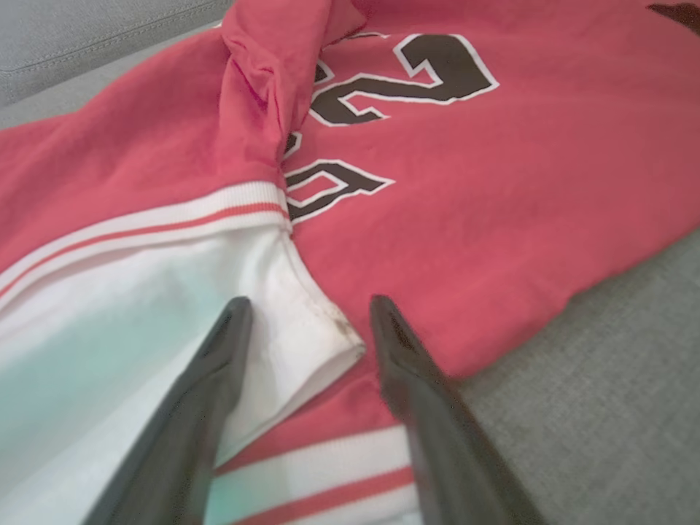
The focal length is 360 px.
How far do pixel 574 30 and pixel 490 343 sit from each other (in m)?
0.184

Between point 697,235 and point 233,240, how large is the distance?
162 mm

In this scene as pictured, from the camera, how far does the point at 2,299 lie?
9.4cm

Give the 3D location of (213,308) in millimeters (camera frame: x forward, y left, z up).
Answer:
(101, 41, -13)

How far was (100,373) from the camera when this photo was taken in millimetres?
89

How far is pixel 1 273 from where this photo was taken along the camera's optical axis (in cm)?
9.9

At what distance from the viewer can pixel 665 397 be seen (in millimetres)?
104

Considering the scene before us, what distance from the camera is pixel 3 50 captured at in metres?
0.319

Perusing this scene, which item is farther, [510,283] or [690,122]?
[690,122]

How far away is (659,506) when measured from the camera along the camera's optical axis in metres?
0.089

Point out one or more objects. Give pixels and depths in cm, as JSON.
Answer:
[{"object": "garment", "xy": [498, 183], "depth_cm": 13.0}]

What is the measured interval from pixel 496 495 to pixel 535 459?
0.038 metres

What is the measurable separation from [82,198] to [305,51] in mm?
104

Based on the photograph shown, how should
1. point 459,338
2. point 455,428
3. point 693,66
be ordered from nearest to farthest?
point 455,428
point 459,338
point 693,66

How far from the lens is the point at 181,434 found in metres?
0.064

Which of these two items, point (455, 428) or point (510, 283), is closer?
point (455, 428)

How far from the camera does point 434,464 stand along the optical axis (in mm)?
68

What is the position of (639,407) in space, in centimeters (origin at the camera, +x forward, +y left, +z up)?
(10.1, -7.9, -4.0)
